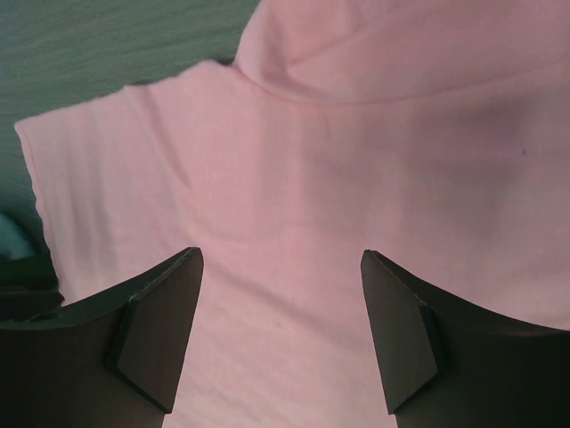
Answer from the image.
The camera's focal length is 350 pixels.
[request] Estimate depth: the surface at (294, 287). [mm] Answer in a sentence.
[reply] The depth of the surface at (294, 287) is 231 millimeters.
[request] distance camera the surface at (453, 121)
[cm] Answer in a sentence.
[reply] The depth of the surface at (453, 121) is 15.5 centimeters.
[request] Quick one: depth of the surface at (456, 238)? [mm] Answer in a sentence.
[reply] In camera coordinates, the surface at (456, 238) has a depth of 165 millimeters.
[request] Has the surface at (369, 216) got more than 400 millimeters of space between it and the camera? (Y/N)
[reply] N.
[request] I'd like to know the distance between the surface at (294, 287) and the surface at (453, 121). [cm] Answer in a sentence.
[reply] The distance from the surface at (294, 287) to the surface at (453, 121) is 13.6 centimeters.
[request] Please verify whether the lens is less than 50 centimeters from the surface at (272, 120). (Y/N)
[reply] Y.
